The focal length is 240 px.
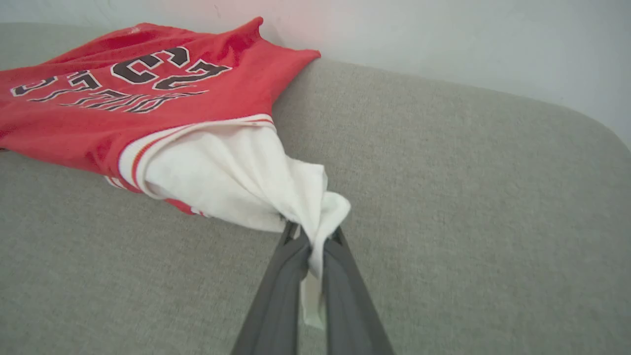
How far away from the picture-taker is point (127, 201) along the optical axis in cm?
19.8

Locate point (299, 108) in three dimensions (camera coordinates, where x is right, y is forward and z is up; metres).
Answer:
(-0.016, 0.285, 0.080)

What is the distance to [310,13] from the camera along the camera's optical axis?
1.150 ft

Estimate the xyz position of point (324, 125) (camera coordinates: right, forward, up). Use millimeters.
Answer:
(13, 270, 57)

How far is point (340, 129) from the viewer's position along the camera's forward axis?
0.268 m

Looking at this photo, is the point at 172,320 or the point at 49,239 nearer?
the point at 172,320

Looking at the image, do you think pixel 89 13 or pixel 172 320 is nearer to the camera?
pixel 172 320

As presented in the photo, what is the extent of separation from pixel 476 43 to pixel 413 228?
306 millimetres

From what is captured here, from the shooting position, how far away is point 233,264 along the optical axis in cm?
17.6

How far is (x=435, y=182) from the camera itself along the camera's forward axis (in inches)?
9.25

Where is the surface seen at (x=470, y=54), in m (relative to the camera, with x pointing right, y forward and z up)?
(0.233, 0.350, 0.181)

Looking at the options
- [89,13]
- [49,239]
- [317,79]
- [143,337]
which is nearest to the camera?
[143,337]

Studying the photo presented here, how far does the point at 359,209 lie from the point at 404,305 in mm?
78

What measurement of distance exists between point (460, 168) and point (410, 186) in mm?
66

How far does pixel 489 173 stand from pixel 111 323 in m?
0.344

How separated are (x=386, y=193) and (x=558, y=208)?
6.99 inches

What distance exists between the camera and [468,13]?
308 millimetres

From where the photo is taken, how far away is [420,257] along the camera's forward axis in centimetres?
19.0

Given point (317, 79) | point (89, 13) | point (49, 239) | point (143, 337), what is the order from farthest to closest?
point (89, 13)
point (317, 79)
point (49, 239)
point (143, 337)

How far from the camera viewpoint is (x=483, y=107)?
11.72 inches

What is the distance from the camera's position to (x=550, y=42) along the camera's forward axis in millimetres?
310

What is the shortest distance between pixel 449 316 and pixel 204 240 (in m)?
0.186

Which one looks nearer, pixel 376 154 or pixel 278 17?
pixel 376 154
